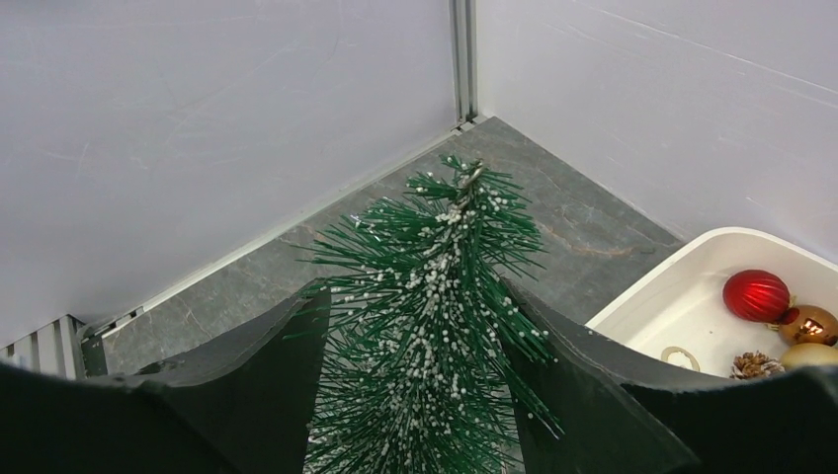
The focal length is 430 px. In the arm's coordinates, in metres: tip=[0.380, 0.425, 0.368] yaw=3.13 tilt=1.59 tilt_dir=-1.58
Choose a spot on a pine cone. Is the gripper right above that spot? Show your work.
Pine cone: at (755, 365)
Going straight down, the gripper lands at: (413, 287)
Gap right in the image: about 0.300 m
Gap up in the image: about 0.091 m, ignoring height (the point only appears below the landing spot because of the viewpoint)
Image right, in the arm's axes = (cos(yaw), sin(yaw)) = (cos(3.13), sin(3.13)) = (-1.000, 0.012)
Image up, in the arm's axes = (-sin(yaw), cos(yaw)) = (-0.012, -1.000)
Move = gap right * image right + gap up * image up = 0.300 * (-1.000, 0.012) + 0.091 * (-0.012, -1.000) = (-0.301, -0.087) m
New position = tip + move = (0.380, 0.425) + (-0.301, -0.087) = (0.079, 0.338) m
Distance to move = sqrt((-0.301)^2 + (-0.087)^2) = 0.313 m
Lined up (within 0.02 m)? 0.313 >= 0.02, so no
